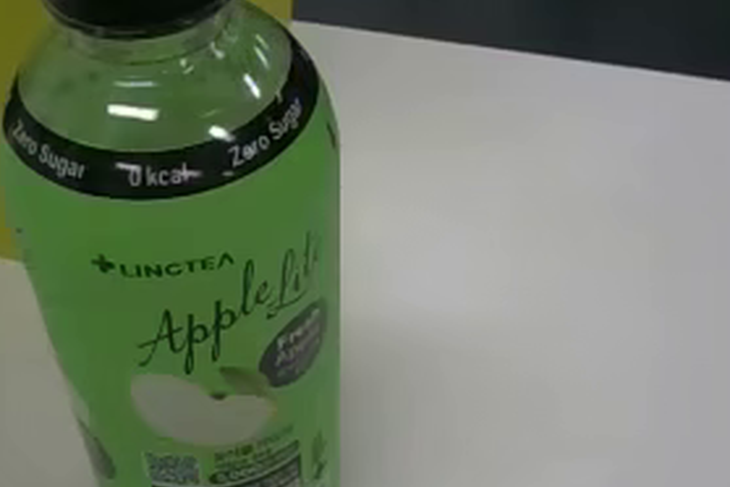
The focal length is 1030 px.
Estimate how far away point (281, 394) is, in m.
0.206
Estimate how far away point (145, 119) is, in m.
0.161
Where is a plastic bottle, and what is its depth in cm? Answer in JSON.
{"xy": [171, 192], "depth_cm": 16.3}
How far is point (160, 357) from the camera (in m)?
0.188
